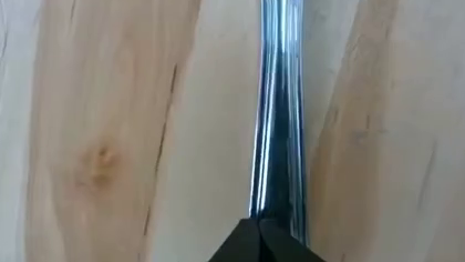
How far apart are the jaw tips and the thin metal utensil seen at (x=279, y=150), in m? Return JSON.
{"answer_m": 0.028}
